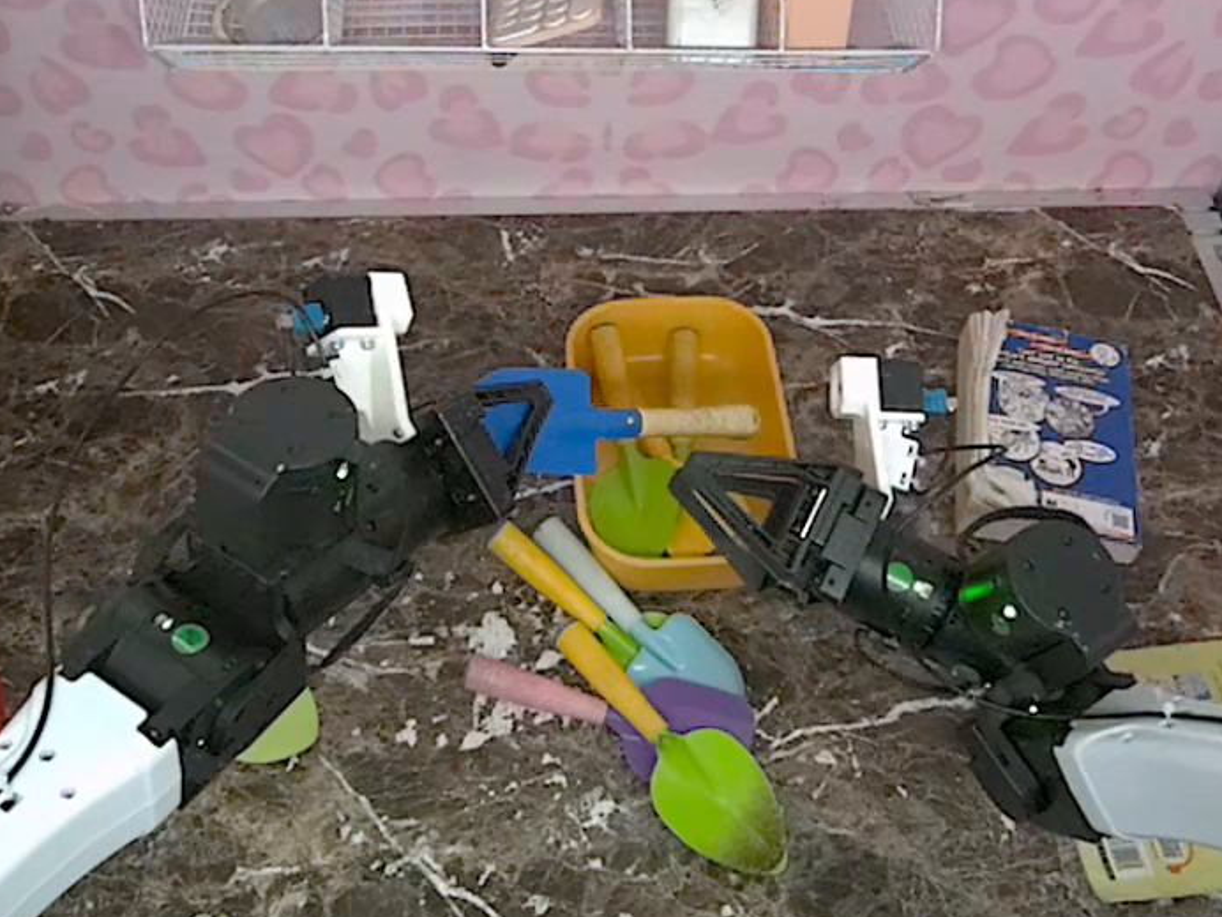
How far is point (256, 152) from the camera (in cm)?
123.4
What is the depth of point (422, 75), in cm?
116.5
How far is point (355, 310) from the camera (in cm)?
67.7
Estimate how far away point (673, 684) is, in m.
0.91
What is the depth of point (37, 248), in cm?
121.7
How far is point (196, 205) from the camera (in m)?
1.26
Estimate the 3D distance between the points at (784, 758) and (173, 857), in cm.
41.1
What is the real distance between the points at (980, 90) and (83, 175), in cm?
83.2
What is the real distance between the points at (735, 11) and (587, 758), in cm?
53.6
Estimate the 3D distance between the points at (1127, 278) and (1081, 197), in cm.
11.7
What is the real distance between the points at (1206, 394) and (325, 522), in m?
0.83
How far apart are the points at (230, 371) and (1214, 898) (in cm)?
81.3
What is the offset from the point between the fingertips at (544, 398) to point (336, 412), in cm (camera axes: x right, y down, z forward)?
-9.1, -0.4, -16.7
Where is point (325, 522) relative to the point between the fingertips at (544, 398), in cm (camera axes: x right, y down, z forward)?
-9.5, 4.4, -16.6
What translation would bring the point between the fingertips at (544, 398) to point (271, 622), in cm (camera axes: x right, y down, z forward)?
-11.9, 8.7, -16.6
